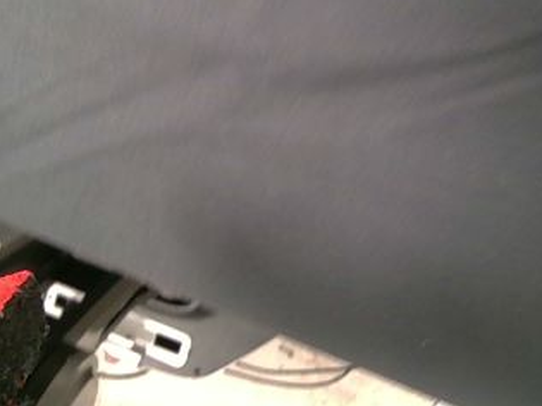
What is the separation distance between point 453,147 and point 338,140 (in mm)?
23

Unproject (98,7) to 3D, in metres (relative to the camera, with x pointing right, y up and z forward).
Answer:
(-0.034, 0.039, 0.131)

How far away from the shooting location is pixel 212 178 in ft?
0.473

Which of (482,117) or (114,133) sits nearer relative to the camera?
(482,117)

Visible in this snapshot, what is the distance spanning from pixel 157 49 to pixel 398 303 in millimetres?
75

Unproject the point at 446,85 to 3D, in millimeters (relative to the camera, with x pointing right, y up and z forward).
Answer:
(33, 22, 122)

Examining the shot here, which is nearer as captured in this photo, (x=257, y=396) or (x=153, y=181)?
(x=153, y=181)

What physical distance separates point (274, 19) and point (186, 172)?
0.040m

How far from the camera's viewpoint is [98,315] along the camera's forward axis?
581 millimetres

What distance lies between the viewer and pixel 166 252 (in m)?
0.157

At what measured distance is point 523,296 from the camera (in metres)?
0.140

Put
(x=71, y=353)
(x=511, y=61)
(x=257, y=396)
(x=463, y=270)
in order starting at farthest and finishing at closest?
(x=257, y=396), (x=71, y=353), (x=463, y=270), (x=511, y=61)

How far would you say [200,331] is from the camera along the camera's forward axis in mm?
912

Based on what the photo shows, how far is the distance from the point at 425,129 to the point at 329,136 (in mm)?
19

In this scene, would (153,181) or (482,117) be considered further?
(153,181)

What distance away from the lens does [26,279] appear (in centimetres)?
9.6

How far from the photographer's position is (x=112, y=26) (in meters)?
0.133

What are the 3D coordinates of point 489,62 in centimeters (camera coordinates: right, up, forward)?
(4.0, 2.6, 11.8)

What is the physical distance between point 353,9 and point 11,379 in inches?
3.23

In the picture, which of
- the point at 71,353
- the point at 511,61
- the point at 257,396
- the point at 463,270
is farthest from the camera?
the point at 257,396

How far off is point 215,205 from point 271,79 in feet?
0.106

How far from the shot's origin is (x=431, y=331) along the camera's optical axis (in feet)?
0.492

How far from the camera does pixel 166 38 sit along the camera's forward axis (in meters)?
0.131
